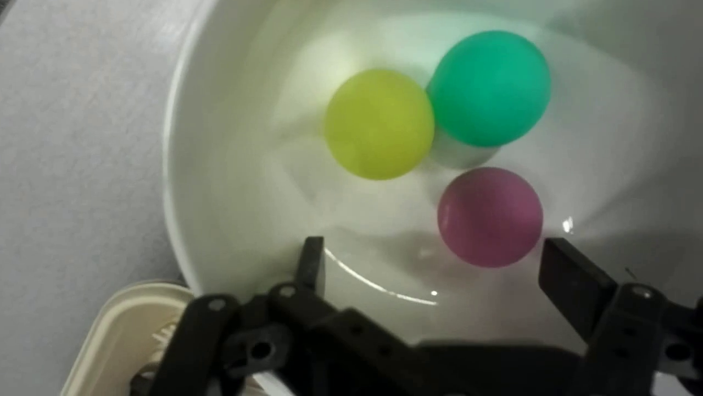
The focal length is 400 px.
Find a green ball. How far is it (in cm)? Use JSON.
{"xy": [508, 108], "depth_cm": 13.1}
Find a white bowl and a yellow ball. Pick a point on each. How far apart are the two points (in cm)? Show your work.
White bowl: at (260, 191), depth ~ 14.7 cm
Yellow ball: at (379, 117), depth ~ 14.2 cm
Difference in the image plane ~ 5.1 cm
Depth difference = 14.7 - 14.2 = 0.5 cm
Straight-line distance = sqrt(difference in the image plane**2 + depth difference**2) = sqrt(5.1**2 + 0.5**2) = 5.1 cm
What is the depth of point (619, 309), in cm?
10.1
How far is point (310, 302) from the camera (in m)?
0.11
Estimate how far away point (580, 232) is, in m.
0.17
